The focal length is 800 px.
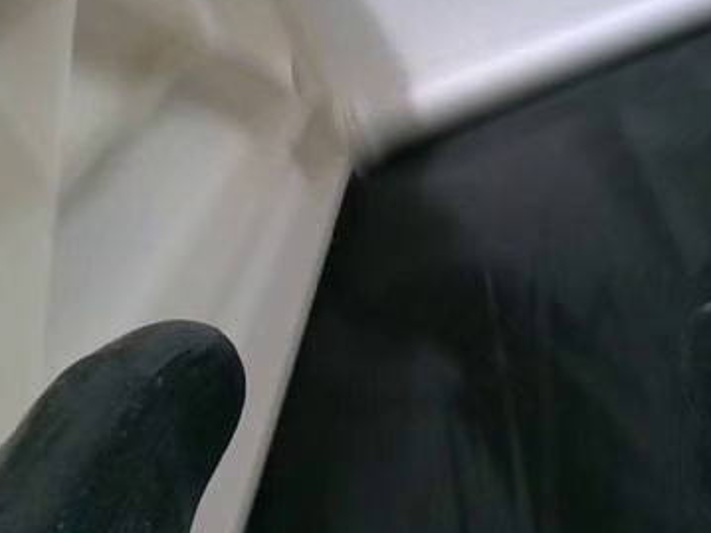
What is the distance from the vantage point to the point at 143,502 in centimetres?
7.5

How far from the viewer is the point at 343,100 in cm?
51.1

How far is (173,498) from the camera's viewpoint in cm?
8.2

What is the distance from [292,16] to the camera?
0.503 m

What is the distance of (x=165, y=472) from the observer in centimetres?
8.0

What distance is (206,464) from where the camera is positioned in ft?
0.304

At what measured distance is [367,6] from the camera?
49.8 cm

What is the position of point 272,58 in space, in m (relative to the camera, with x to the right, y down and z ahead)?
(-0.053, -0.134, 0.517)

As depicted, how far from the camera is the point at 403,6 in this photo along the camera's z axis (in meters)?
0.495

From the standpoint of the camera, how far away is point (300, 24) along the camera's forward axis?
19.83 inches
